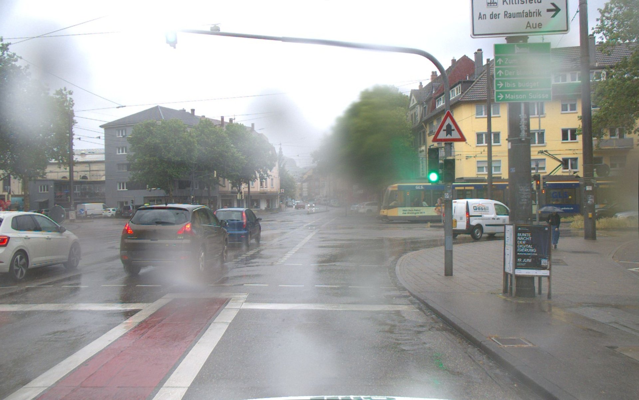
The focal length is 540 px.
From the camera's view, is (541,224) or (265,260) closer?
(541,224)

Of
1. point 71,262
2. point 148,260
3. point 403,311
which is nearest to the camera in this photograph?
point 403,311

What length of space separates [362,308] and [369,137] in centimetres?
5332

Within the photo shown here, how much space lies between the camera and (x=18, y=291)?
10580mm

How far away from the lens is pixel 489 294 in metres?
9.86

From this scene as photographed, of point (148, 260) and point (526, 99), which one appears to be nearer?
point (526, 99)

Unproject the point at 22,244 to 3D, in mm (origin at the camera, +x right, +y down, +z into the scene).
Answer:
(-6438, 962, 11463)

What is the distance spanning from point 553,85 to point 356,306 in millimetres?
5166

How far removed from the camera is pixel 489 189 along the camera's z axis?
32.6 ft

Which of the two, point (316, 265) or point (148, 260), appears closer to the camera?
point (148, 260)

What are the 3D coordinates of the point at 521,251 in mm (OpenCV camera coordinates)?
(3500, 927, 9583)

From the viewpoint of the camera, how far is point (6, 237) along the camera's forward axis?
11.0 metres

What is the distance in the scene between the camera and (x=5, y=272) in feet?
35.8

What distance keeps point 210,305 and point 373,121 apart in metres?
55.4

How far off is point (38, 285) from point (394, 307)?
23.6ft

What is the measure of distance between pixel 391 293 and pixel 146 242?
5.23m

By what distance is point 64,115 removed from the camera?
242ft

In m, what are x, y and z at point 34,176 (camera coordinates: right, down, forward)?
(-42.42, -2.80, 78.56)

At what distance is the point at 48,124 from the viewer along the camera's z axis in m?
79.3

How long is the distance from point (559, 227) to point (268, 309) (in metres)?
14.9

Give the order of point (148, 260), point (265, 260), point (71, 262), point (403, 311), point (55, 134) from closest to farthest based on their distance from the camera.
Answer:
point (403, 311)
point (148, 260)
point (71, 262)
point (265, 260)
point (55, 134)

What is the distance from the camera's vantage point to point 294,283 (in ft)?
36.4

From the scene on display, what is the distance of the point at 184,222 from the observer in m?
11.6
